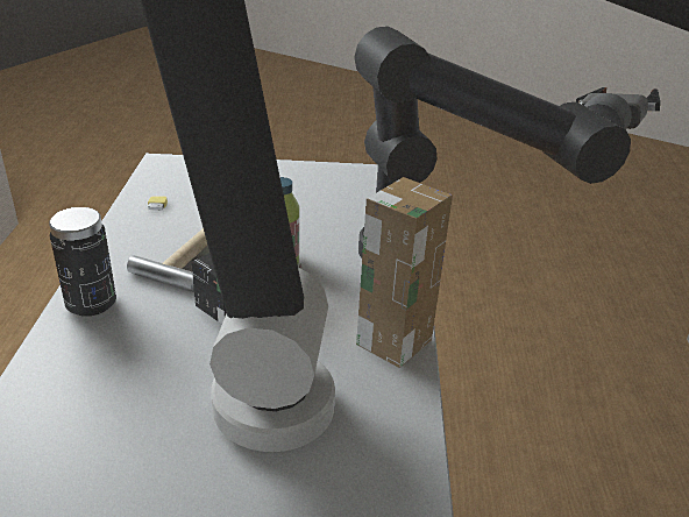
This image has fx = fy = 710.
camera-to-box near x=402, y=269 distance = 81.2 centimetres
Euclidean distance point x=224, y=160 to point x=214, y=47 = 9.5 centimetres
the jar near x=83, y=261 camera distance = 88.8 centimetres
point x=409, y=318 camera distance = 84.9 centimetres
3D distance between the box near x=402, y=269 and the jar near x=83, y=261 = 40.5 centimetres
